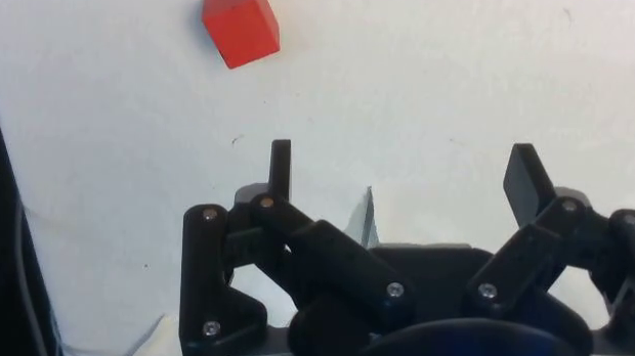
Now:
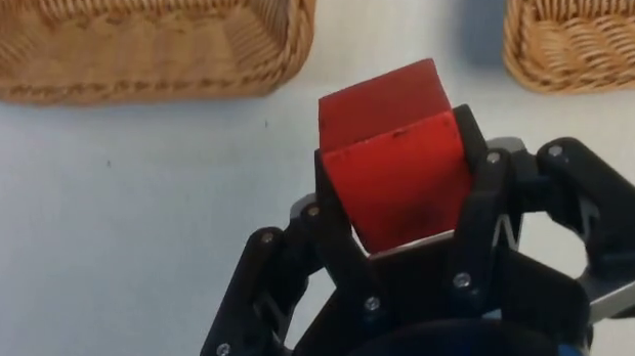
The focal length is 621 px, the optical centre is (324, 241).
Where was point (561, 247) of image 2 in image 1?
[542, 44]
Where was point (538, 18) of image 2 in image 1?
out of view
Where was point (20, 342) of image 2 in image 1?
[64, 69]
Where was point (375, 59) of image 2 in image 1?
out of view
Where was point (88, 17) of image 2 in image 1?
out of view
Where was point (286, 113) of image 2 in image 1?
out of view
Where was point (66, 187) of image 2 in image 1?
out of view
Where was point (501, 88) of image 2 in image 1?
out of view
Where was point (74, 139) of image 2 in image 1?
out of view
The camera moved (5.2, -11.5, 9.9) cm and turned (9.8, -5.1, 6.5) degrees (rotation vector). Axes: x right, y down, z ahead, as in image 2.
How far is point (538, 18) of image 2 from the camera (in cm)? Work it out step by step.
Same point in image 1: out of view, so can't triangulate
Estimated depth ≈ 39.4 cm
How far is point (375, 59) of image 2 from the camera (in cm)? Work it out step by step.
Same point in image 1: out of view, so can't triangulate
Estimated depth ≈ 41.3 cm
